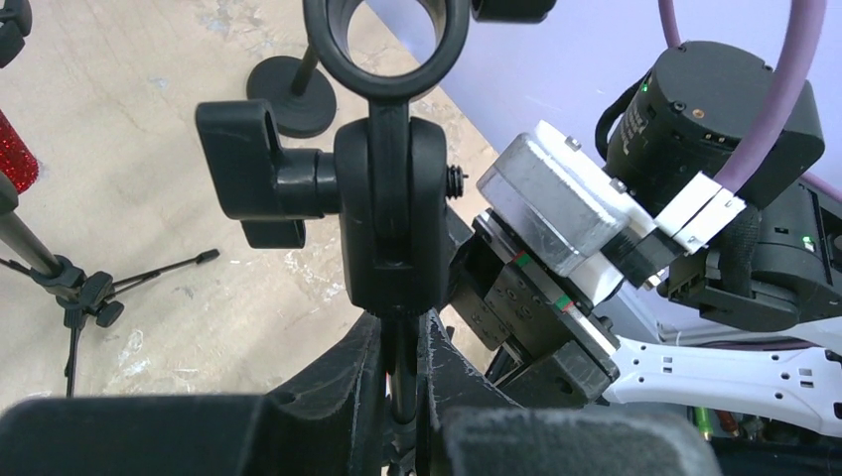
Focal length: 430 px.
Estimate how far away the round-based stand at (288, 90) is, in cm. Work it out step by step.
Physical size ≈ 10.7 cm
Opposite edges: (272, 58), (311, 136)
Apparent size = √((311 - 272)² + (136 - 58)²) = 87 px
Depth = focal length × physical size / apparent size = 430 × 10.7 / 87 = 52.9 cm
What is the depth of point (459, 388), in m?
0.077
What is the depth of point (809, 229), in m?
0.219
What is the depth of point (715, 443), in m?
0.747
